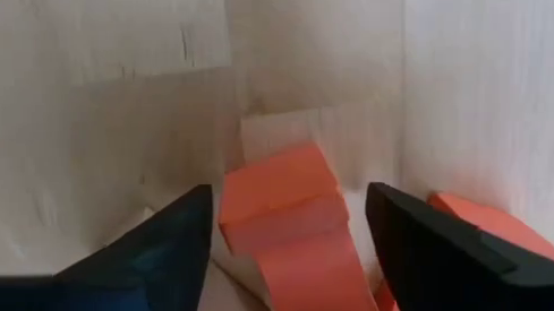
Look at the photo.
Query: Camera distance of the red block at (286,222)? In millimeters, please.
Result: 86
Query: Please give distance of the red block at (286,222) from the point at (197,89). In millimeters, please.
Result: 47
Query: Tell me the distance from the camera to the point at (456,58). In millimeters, please.
Result: 108
Query: What's the distance between the point at (323,101) and the point at (337,108)? In millimeters, please.
Result: 5
Query: Estimate how far from the lens the point at (434,22) is. In millimeters, please.
Result: 104
Query: camera to the point at (352,268) distance pls
In millimeters, please.
Result: 94
Query: how far away is the point at (323,101) from the camera in this shot
In millimeters, please.
Result: 110
Query: depth of the point at (197,89)
In millimeters, please.
Result: 106
